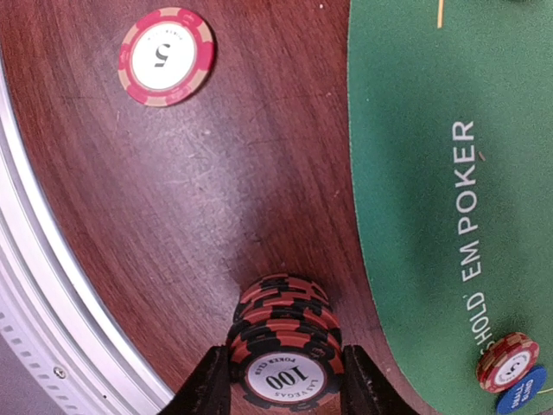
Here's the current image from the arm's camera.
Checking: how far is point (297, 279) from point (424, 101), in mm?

Somewhere around 84 millimetres.

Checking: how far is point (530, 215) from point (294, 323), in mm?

Somewhere around 121 millimetres.

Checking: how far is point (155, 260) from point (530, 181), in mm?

Somewhere around 173 millimetres.

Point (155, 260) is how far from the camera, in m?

It's 0.117 metres away.

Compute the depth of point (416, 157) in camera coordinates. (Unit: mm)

Estimated at 101 millimetres.

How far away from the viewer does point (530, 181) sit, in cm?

Maybe 10.1 centimetres.

